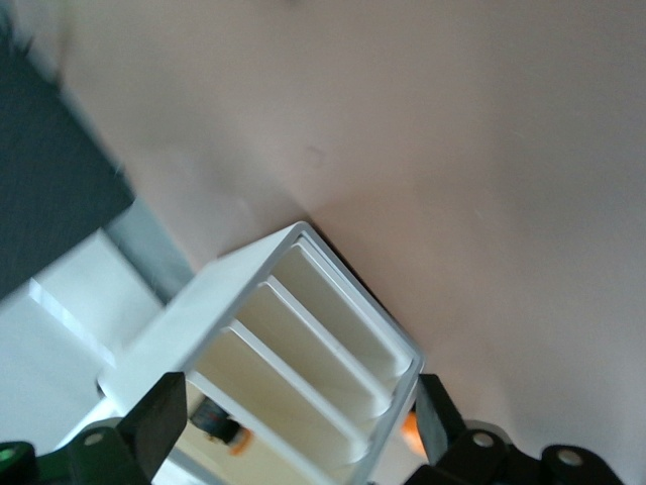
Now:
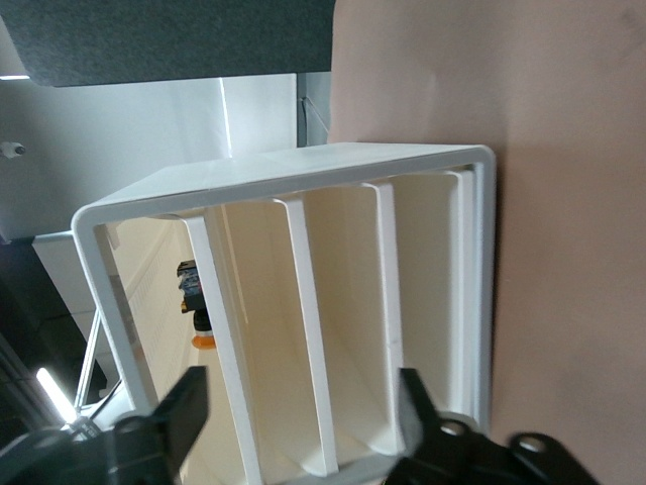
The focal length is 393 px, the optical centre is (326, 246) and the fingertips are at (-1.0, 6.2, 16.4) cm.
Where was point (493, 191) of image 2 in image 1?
[320, 239]
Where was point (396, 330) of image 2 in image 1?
[333, 341]
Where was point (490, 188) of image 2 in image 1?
[317, 238]
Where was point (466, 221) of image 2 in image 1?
[321, 261]
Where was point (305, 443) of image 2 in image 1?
[341, 449]
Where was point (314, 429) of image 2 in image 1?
[341, 438]
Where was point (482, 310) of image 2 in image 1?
[364, 295]
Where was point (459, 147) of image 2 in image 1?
[288, 229]
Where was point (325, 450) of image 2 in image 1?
[354, 437]
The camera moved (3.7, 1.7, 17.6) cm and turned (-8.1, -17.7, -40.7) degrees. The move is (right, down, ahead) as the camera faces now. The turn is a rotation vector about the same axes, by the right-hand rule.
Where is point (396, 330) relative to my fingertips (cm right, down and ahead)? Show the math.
Match in image 1: (333, 341)
Lens distortion: small, but there's too little parallax to triangulate reliably
Estimated depth ≈ 31.9 cm
Right of the camera = (x - centre x) × depth / focal length = (396 - 326) × 31.9 / 393 = 5.7 cm
Down from the camera = (y - centre y) × depth / focal length = (330 - 246) × 31.9 / 393 = 6.8 cm
From the fingertips = (right, down, depth) - fingertips = (5.7, 6.8, 31.9) - (-1.0, 6.2, 16.4) = (6.7, 0.6, 15.5) cm
Would the fingertips close on that exact spot? no
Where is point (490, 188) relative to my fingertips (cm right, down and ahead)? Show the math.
Match in image 1: (317, 238)
Lens distortion: small
Without the rotation = (317, 238) rotated by (8.1, 17.7, 40.7) degrees = (460, 224)
Disparity in y = 224 - 188 = 36 px
Pixels from centre = 224 - 246 = -22 px
Depth = (focal length × move down - pixels from centre × move ahead) / disparity = (393 × 1.7 - (-22) × 17.6) / 36 = (668.1 - (-387.2)) / 36 = 1055.3 / 36 = 29.3 cm
Right of the camera = (x - centre x) × depth / focal length = (490 - 326) × 29.3 / 393 = 12.2 cm
Down from the camera = (y - centre y) × depth / focal length = (188 - 246) × 29.3 / 393 = -4.3 cm
From the fingertips = (right, down, depth) - fingertips = (12.2, -4.3, 29.3) - (-1.0, 6.2, 16.4) = (13.2, -10.5, 12.9) cm
Would the fingertips close on that exact spot? no
